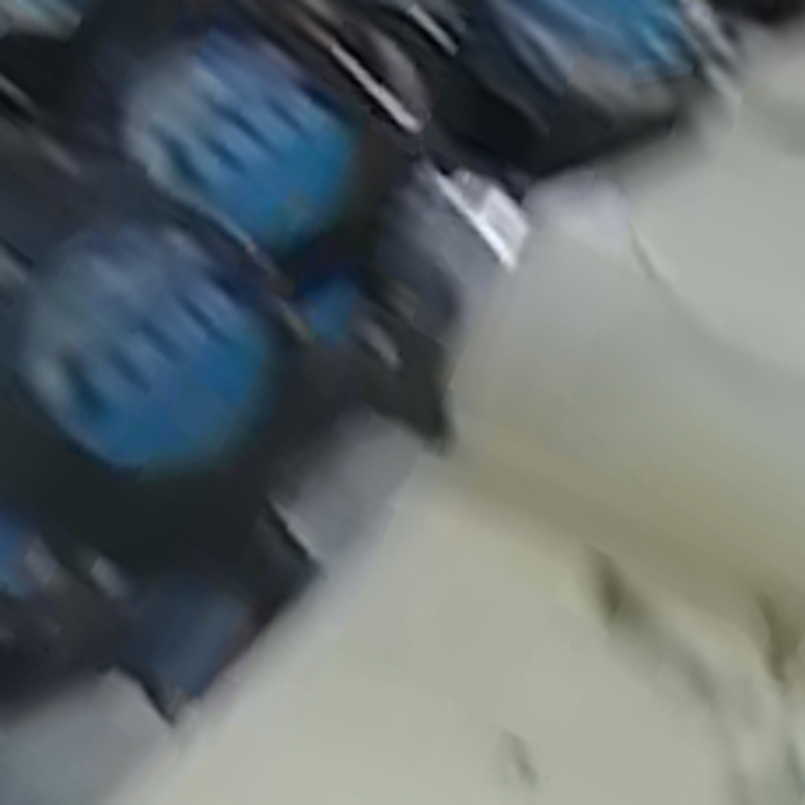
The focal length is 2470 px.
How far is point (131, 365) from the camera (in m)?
1.346
